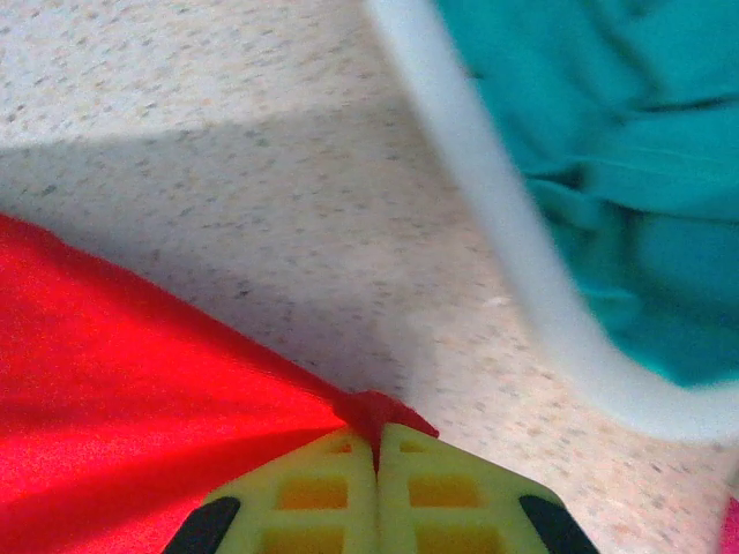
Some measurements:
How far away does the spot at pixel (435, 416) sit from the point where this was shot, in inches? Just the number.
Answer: 7.9
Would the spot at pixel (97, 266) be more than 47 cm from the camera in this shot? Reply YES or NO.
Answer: NO
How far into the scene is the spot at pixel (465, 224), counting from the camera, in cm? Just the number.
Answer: 20.3
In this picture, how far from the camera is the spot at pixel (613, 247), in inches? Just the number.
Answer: 5.2
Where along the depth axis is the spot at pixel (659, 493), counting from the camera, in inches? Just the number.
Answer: 7.8
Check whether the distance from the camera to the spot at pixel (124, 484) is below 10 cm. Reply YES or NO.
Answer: NO
